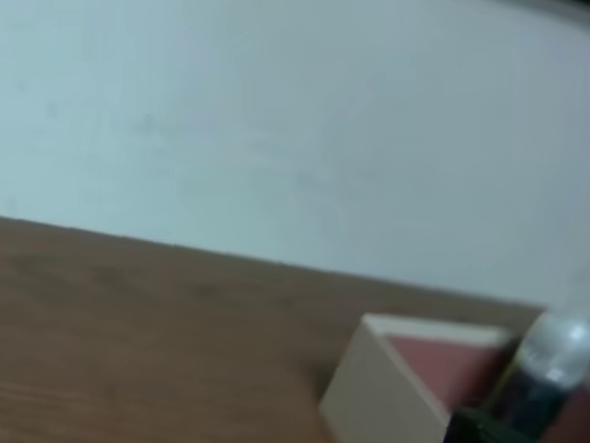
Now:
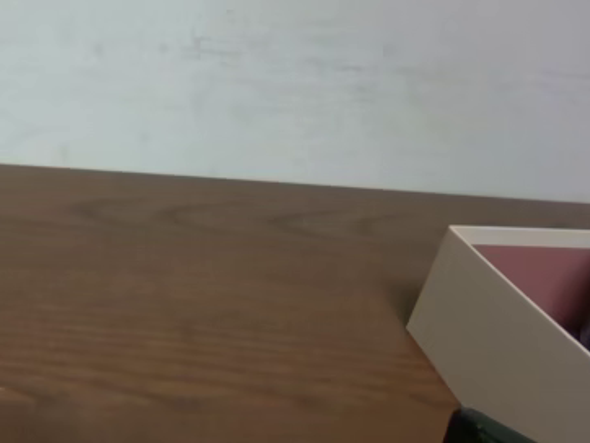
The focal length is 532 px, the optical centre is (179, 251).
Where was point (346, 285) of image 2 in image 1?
[267, 361]
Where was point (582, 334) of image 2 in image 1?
hidden
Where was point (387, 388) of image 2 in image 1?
out of view
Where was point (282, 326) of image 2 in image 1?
[204, 398]
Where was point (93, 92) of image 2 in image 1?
[42, 148]
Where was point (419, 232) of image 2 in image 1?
[338, 314]
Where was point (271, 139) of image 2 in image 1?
[209, 212]
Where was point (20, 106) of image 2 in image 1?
out of view
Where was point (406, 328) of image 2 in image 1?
[319, 408]
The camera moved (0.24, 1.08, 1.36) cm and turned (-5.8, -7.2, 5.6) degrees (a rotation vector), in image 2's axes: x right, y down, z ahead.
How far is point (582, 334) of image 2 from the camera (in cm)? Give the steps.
Match in image 1: hidden, so can't triangulate
Depth ≈ 40.0 cm
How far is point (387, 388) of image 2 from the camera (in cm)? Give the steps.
Match in image 1: out of view, so can't triangulate
Depth ≈ 35.4 cm
